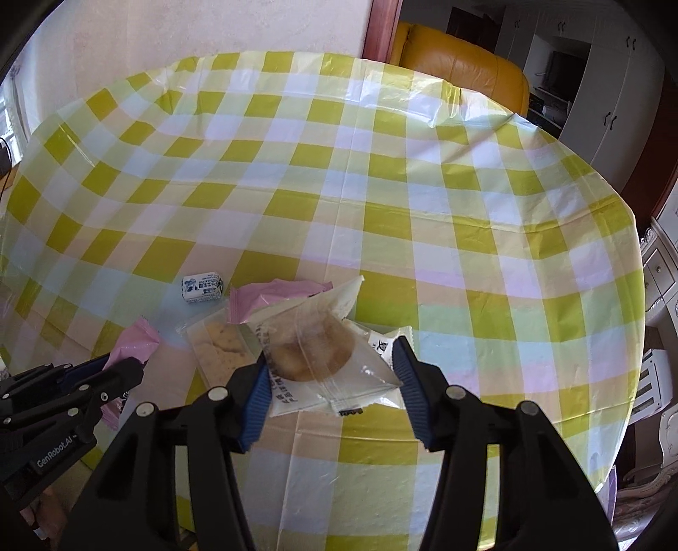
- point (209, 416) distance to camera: 6 cm
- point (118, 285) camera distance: 20 cm
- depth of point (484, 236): 29 cm
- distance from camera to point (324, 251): 25 cm
